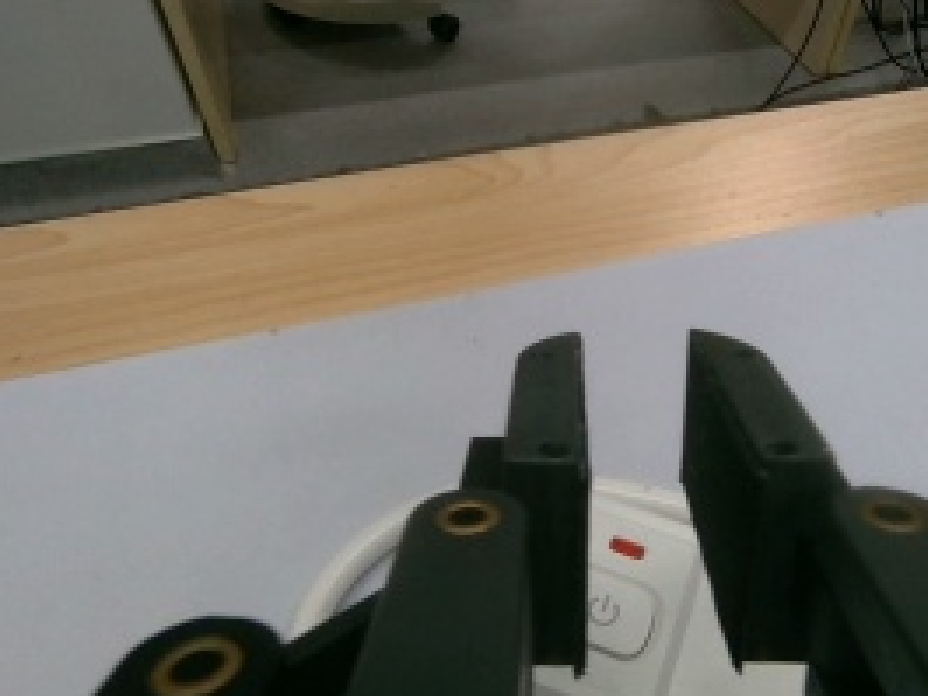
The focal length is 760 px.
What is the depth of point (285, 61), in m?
1.56
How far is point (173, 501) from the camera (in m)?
0.18
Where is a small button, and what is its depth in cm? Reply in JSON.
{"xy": [621, 603], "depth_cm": 14.0}
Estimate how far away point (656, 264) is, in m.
0.24
